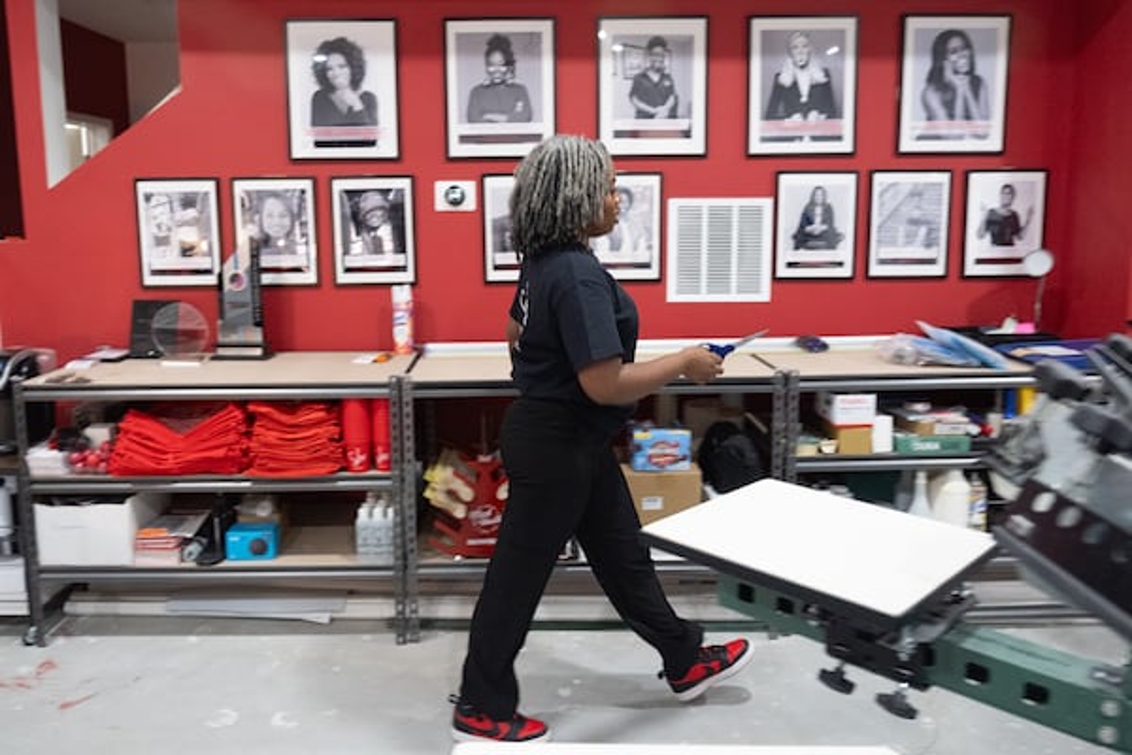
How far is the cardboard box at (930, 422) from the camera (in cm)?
331.2
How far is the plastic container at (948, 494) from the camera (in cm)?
333.4
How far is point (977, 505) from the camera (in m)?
3.37
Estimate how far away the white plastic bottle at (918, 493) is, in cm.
337.1
